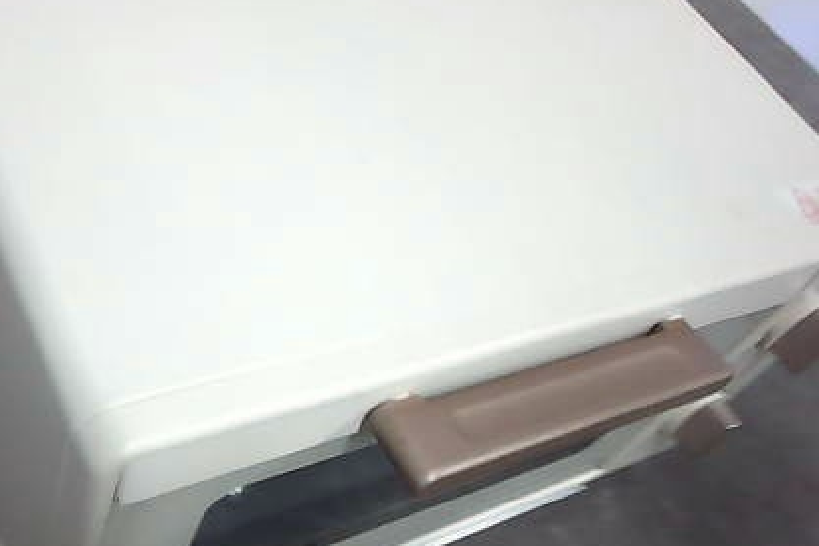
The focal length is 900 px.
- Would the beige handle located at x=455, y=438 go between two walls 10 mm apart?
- no
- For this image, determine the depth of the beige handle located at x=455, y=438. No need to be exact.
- 0.25 m
